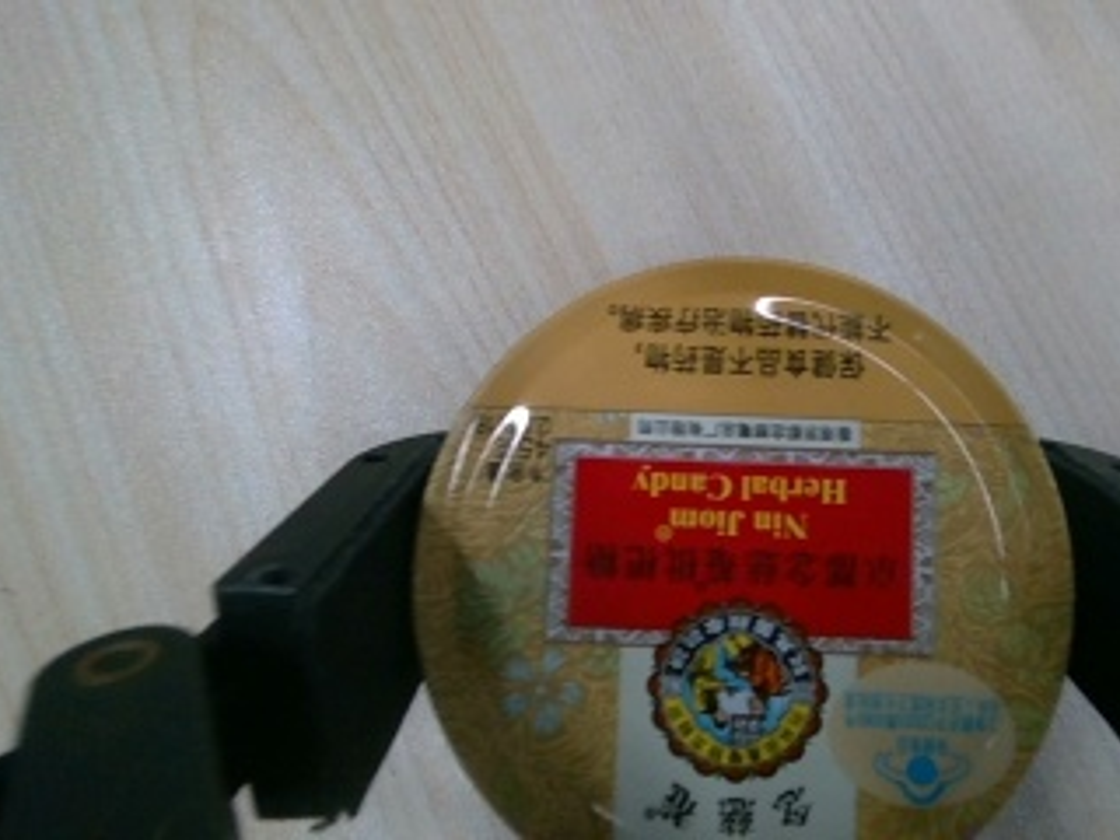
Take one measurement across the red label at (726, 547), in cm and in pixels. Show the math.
Real span ~ 3.6 cm
Endpoints: (572, 547), (911, 547)
Span in pixels = 911 - 572 = 339 px
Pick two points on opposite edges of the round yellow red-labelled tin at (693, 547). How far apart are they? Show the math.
Real span ~ 6.7 cm
Endpoints: (418, 544), (1066, 553)
Span in pixels = sqrt((1066 - 418)**2 + (553 - 544)**2) = 648 px
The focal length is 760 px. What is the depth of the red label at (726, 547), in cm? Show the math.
Depth = focal length * real span / span in pixels = 760 * 3.6 / 339 = 8.1 cm
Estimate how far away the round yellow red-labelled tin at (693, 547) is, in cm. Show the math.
Depth = focal length * real span / span in pixels = 760 * 6.7 / 648 = 7.9 cm
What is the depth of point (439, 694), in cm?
7.1
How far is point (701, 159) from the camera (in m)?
0.109
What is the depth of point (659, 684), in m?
0.079
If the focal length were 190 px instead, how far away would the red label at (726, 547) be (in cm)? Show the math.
Depth = focal length * real span / span in pixels = 190 * 3.6 / 339 = 2.0 cm
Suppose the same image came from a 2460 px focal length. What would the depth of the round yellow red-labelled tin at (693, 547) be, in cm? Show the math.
Depth = focal length * real span / span in pixels = 2460 * 6.7 / 648 = 25.4 cm
